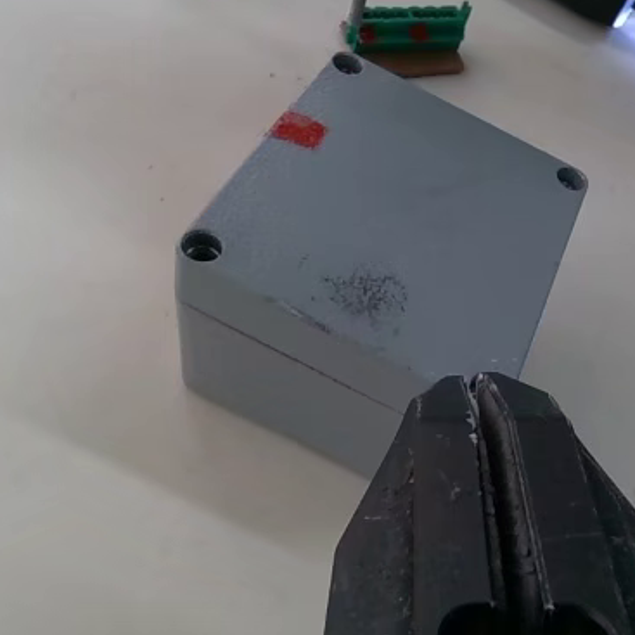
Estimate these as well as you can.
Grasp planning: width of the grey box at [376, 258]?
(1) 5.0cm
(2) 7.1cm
2
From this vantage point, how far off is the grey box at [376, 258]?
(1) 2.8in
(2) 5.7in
2
